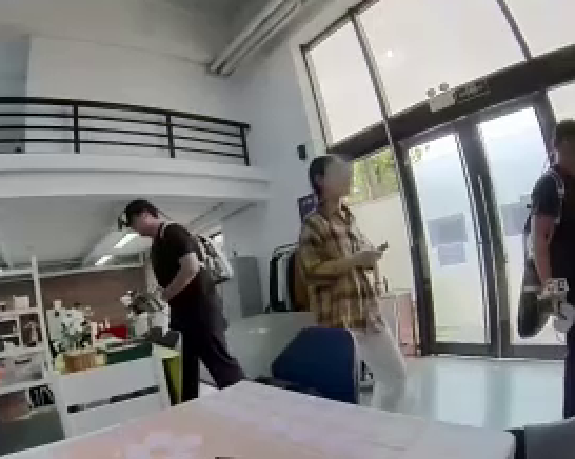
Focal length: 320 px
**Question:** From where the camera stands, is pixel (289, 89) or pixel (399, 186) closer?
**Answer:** pixel (399, 186)

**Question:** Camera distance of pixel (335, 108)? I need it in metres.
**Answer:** 4.5 m

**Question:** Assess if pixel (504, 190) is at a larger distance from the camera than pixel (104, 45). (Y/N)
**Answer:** N

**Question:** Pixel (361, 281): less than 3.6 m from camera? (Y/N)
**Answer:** Y

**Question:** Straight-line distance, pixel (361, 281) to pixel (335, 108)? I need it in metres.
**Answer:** 3.6 m

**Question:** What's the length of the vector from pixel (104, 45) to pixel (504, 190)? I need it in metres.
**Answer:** 5.3 m

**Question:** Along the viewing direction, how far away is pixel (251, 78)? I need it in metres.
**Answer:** 5.3 m

